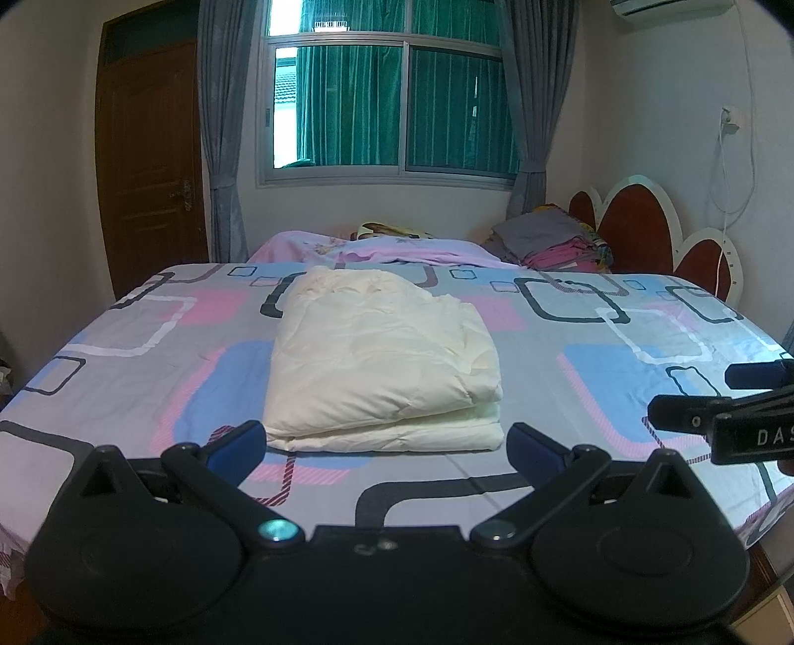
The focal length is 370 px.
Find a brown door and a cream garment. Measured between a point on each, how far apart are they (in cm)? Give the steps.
Brown door: pixel (148, 164), depth ≈ 171.8 cm
Cream garment: pixel (382, 361), depth ≈ 39.8 cm
Offset in the image plane ≈ 180.8 cm
Depth offset = 171.8 - 39.8 = 132.0 cm
Total distance = sqrt(offset in the image plane^2 + depth offset^2) = sqrt(180.8^2 + 132.0^2) = 223.9 cm
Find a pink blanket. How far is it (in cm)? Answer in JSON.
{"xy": [376, 247], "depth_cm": 110.9}
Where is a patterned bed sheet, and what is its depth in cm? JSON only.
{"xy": [620, 367], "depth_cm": 53.2}
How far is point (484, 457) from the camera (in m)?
0.386
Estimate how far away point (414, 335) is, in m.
0.436
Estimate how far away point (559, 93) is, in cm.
176.9
